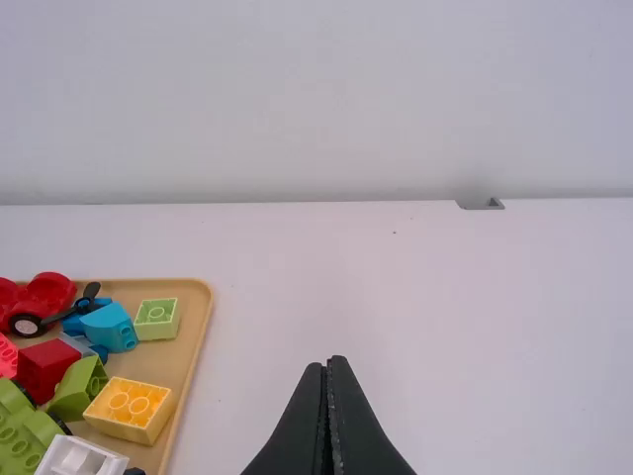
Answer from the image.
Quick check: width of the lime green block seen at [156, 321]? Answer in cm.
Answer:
3.7
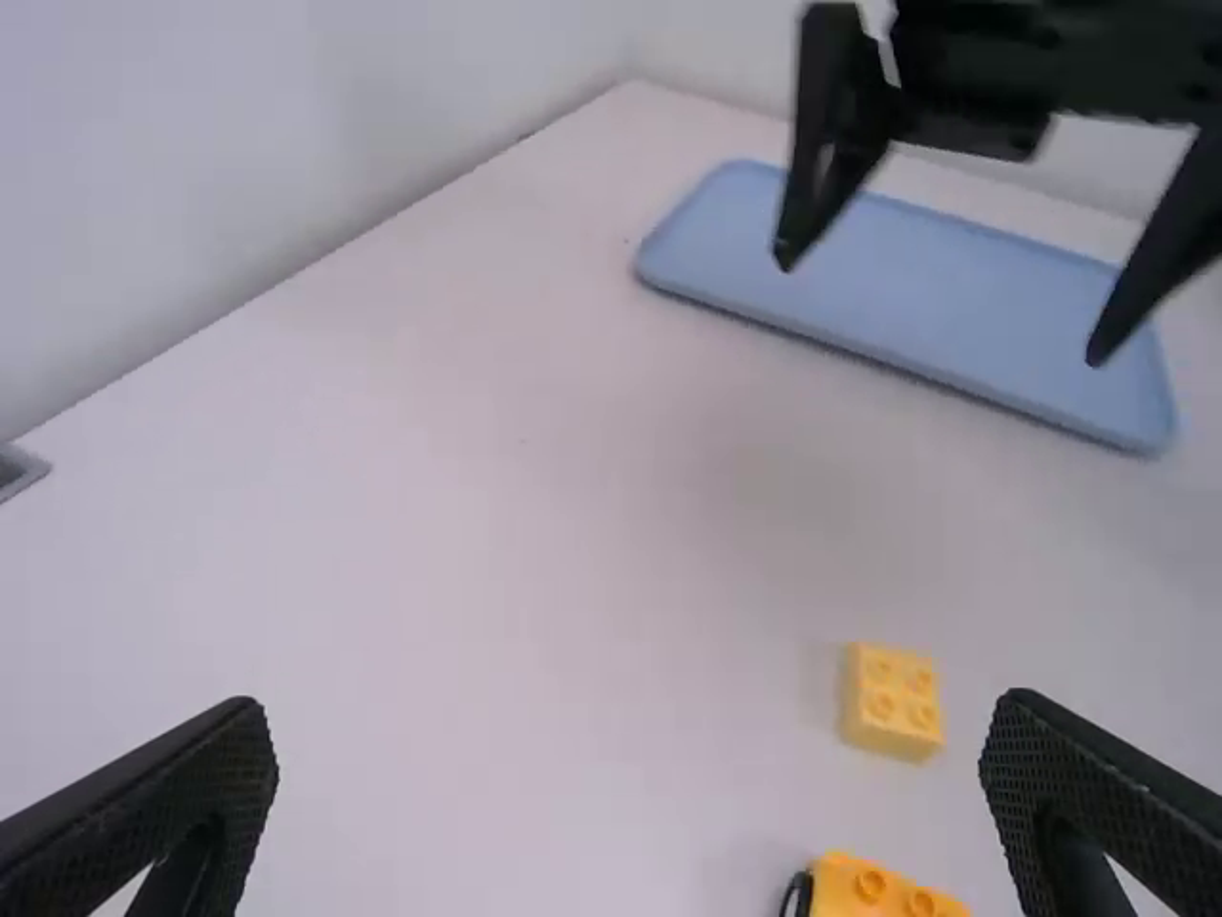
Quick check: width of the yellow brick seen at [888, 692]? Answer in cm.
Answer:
3.6
